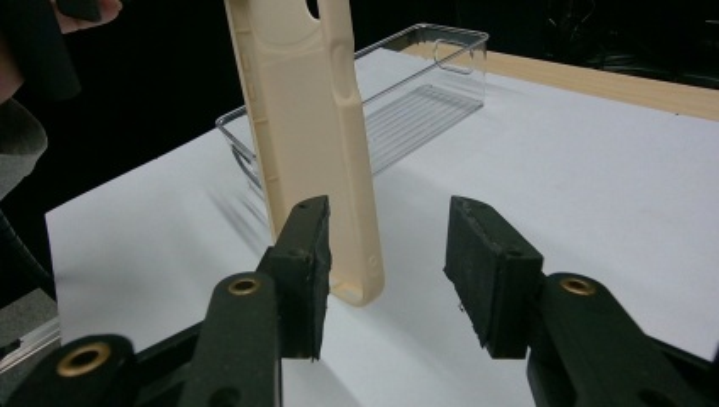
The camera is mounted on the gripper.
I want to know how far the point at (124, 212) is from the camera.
37.7 cm

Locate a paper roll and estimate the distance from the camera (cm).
I can't find the paper roll in this picture.

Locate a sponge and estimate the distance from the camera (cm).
I can't tell, because I don't see any sponge.

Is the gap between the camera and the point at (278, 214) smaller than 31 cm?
Yes

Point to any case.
(314, 128)

